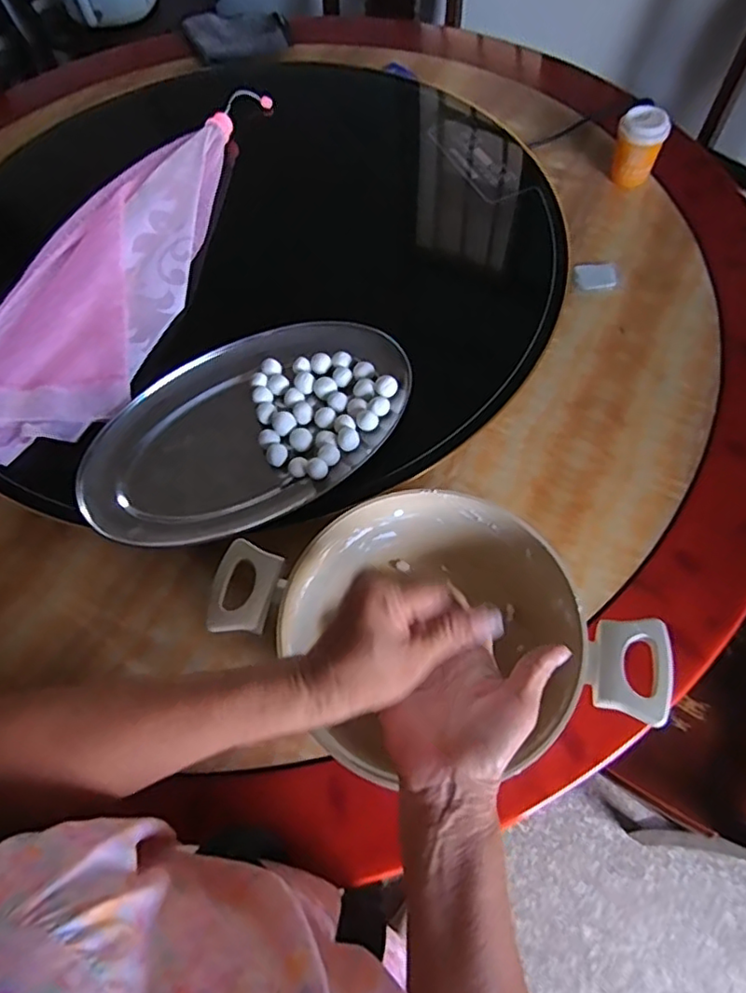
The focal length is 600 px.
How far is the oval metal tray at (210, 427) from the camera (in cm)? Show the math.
Edge pixels: (78, 508), (409, 362)
Physical span ≈ 35.2 cm
Span in the image = √((409 − 78)² + (508 − 362)²) = 362 px
Distance from the camera = focal length × physical span ÷ span in the image = 600 × 35.2 ÷ 362 = 58.3 cm
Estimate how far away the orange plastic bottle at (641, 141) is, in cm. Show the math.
Edge pixels: (657, 106), (617, 186)
Physical span ≈ 11.5 cm
Span in the image = √((657 − 617)² + (186 − 106)²) = 89 px
Distance from the camera = focal length × physical span ÷ span in the image = 600 × 11.5 ÷ 89 = 77.5 cm
